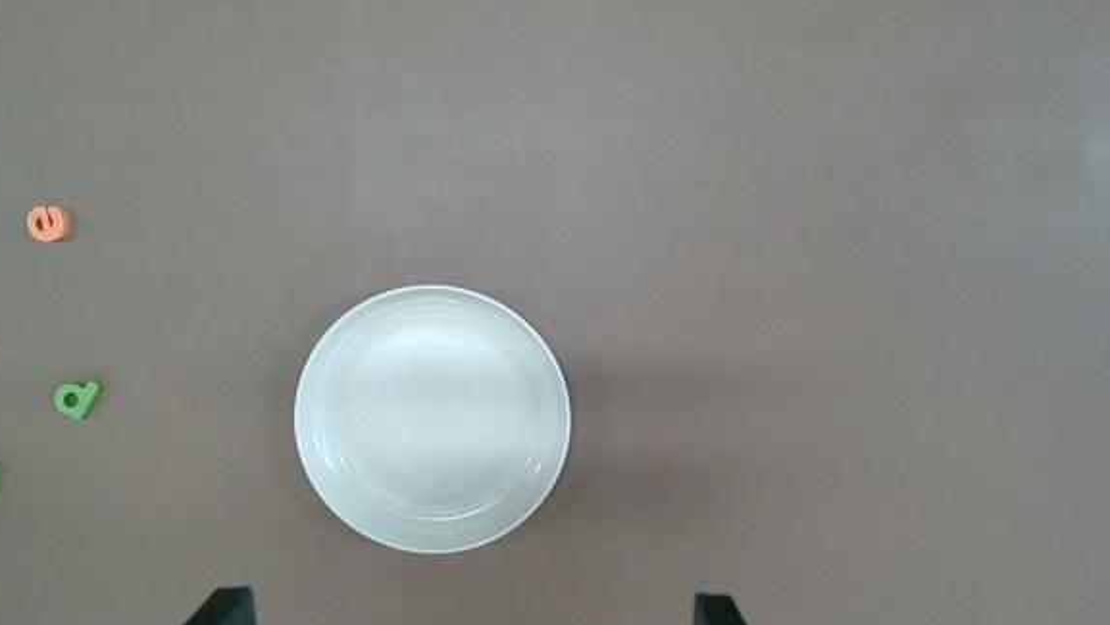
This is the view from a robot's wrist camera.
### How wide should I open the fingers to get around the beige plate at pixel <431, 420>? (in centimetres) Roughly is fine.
20 centimetres

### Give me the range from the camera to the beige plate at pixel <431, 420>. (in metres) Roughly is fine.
0.56 metres

